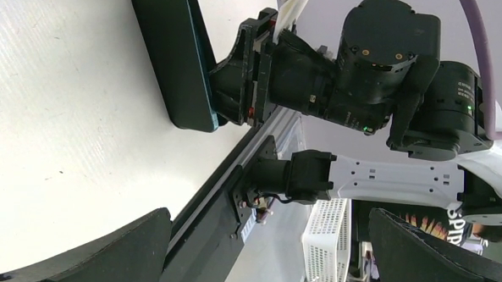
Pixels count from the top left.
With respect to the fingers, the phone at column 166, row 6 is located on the left.
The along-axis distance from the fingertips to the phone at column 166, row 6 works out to 23 cm.
